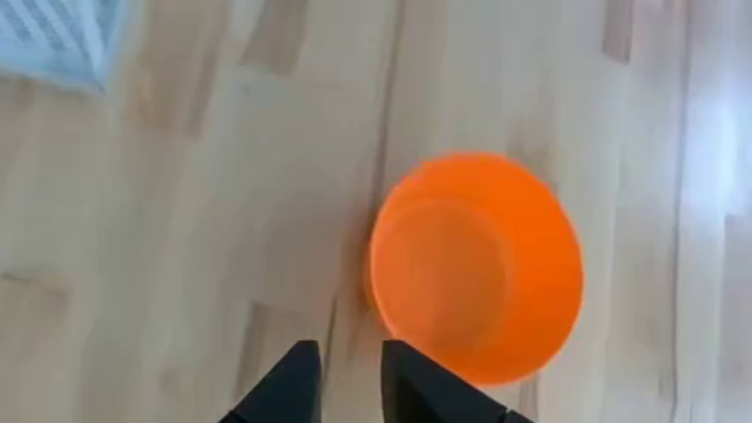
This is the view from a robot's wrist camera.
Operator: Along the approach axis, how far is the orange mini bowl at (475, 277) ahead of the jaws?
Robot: 21.0 cm.
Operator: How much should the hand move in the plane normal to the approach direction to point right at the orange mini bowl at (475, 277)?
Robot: 8.6 cm right, 6.0 cm down.
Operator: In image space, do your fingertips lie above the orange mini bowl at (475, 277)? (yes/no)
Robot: No.
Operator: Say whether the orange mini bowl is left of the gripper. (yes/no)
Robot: No.
